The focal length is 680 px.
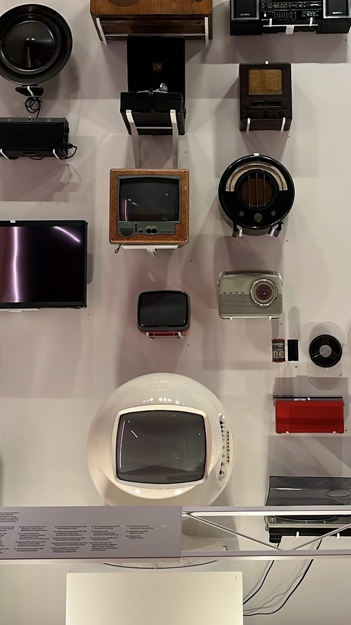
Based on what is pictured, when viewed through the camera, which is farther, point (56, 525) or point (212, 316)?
point (212, 316)

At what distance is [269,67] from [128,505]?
7.42 ft

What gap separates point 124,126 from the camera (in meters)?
3.70

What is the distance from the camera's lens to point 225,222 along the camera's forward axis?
3.65m

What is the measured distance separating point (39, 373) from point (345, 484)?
1683 millimetres

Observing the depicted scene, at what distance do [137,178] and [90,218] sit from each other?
1.63 feet

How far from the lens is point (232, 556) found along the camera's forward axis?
87.2 inches

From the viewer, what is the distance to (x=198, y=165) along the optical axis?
12.1ft

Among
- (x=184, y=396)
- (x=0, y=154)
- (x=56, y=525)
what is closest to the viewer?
(x=56, y=525)

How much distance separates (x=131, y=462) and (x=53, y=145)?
165cm

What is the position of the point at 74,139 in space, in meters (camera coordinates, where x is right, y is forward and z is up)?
(-0.56, 3.73, 0.96)

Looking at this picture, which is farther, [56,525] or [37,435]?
[37,435]

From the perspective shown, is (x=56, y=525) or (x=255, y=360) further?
(x=255, y=360)

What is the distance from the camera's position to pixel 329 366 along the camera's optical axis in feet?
11.7

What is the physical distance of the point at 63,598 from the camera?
366 cm

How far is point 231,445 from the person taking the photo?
3.16m

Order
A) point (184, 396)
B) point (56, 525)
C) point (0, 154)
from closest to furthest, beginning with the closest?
point (56, 525), point (184, 396), point (0, 154)

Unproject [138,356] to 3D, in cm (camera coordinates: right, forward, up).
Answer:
(-19, 367, -23)

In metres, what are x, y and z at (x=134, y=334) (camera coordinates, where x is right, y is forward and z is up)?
(-0.22, 3.66, -0.11)

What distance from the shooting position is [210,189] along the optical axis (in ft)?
12.0

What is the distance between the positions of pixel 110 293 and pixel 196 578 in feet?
4.83

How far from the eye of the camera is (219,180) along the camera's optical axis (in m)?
3.62

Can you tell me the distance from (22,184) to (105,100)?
65 cm
